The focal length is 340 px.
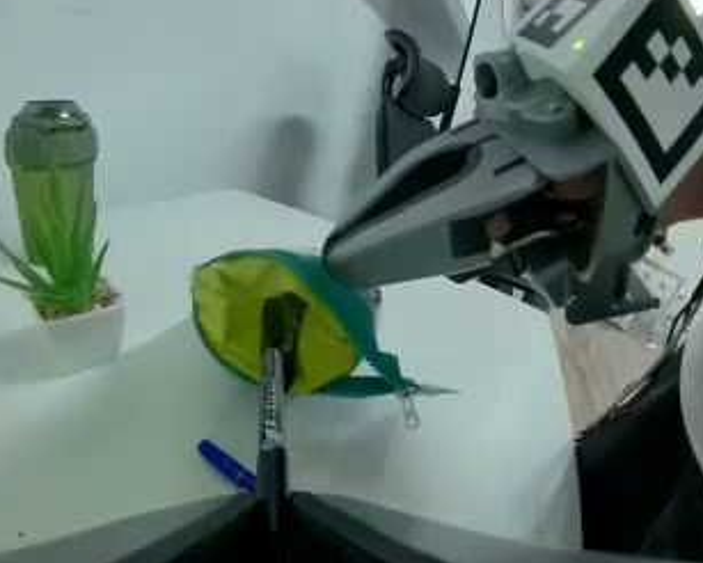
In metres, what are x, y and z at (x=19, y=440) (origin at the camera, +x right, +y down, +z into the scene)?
(-0.167, 0.079, 0.113)

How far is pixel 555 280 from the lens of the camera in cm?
17.3

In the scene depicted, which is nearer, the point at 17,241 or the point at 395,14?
the point at 17,241

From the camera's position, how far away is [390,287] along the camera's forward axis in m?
0.414

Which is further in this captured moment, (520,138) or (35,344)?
(35,344)

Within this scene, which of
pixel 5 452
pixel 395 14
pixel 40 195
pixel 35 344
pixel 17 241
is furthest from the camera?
pixel 395 14

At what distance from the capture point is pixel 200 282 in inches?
7.10

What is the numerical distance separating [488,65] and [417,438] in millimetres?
212

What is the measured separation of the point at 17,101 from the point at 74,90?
0.088m

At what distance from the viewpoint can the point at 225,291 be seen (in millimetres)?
179

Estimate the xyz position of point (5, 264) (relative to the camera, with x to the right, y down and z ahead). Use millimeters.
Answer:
(-337, -29, 239)

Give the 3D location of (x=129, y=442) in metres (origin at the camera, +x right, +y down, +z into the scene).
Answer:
(-0.113, 0.083, 0.141)

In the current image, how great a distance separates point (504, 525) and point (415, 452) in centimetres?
6.9

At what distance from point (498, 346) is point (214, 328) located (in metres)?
0.303

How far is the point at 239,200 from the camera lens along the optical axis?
0.600 m

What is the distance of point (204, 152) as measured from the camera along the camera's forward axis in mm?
658

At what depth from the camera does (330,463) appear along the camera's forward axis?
0.175 metres

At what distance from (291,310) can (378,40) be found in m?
1.303

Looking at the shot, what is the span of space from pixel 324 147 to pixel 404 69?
0.379 metres

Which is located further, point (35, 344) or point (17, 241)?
point (17, 241)

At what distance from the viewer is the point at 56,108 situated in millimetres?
218

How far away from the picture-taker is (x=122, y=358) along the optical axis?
0.193 meters

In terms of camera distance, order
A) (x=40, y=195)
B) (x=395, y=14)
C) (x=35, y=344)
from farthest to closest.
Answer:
(x=395, y=14)
(x=40, y=195)
(x=35, y=344)
